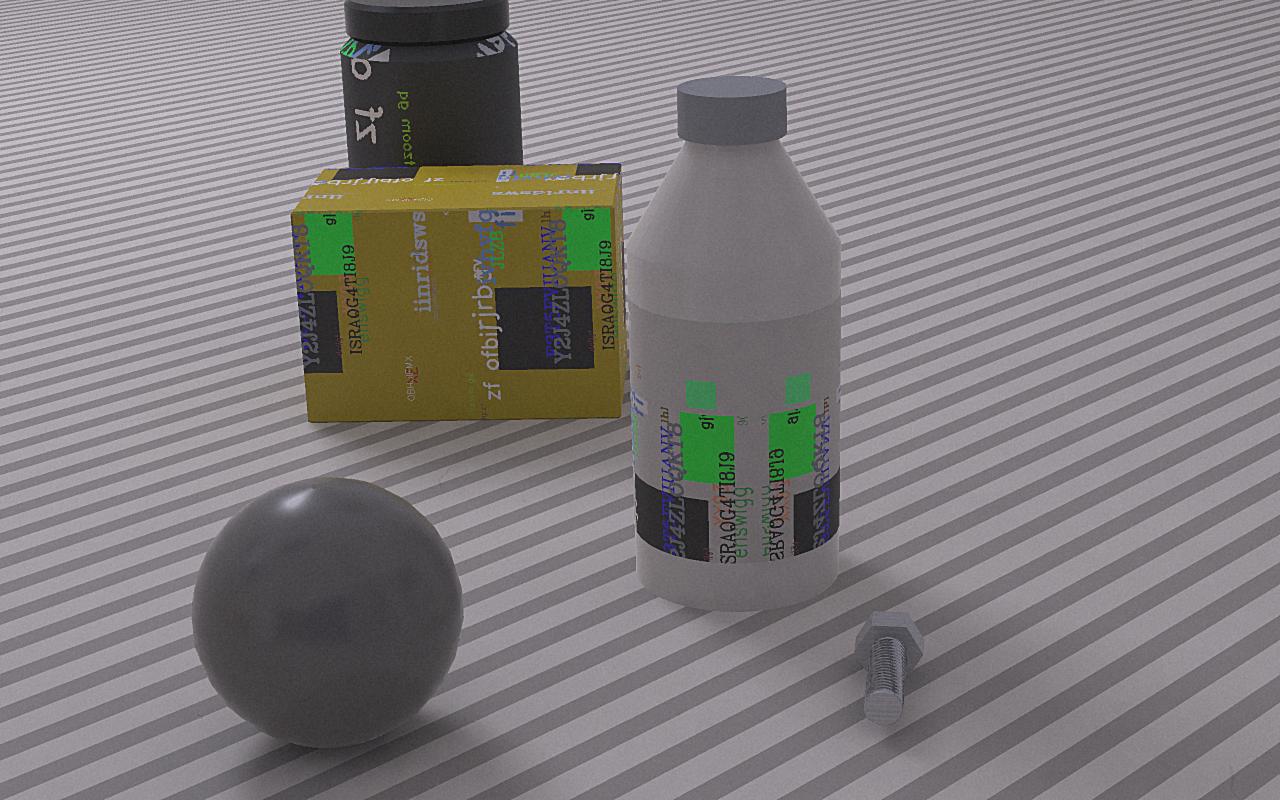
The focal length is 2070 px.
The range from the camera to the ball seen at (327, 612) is 48 cm.
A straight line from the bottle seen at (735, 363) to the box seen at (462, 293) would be 19 cm long.
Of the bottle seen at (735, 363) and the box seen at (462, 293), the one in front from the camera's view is the bottle.
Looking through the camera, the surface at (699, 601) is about 59 cm away.
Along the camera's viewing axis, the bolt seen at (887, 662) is 53 cm out.
